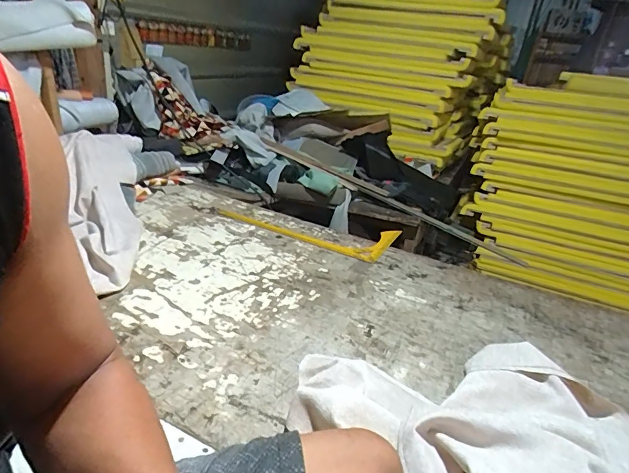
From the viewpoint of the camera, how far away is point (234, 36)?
2.457 meters

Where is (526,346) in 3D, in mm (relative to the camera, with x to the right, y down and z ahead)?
(385, 199, 756)

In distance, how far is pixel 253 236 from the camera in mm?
1249

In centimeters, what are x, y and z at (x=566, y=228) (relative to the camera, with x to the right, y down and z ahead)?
(123.3, -4.0, 204.2)

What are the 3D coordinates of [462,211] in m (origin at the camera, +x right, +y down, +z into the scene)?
(0.820, -0.140, 2.309)

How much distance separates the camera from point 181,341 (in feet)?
2.620

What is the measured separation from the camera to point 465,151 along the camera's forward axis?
2.683 meters

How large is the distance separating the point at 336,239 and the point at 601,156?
1.509 meters

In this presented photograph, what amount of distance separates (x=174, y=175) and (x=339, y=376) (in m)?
1.114

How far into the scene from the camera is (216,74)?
2.353m

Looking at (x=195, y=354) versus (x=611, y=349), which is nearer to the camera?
(x=195, y=354)

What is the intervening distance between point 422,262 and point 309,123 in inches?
46.03

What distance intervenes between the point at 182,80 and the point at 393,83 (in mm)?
1161

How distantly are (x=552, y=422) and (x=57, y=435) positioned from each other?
2.176ft

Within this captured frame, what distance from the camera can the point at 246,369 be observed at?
74.9 centimetres

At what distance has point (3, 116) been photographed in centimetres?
21.6

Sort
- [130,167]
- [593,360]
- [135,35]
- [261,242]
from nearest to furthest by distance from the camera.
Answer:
[593,360] → [261,242] → [130,167] → [135,35]

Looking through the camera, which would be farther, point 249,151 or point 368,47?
point 368,47

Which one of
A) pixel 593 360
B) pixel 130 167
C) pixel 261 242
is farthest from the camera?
pixel 130 167

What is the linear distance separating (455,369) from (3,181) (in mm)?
771

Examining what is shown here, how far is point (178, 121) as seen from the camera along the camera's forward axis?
1796mm

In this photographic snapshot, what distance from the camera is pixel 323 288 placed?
1027 millimetres

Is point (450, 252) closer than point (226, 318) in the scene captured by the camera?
No
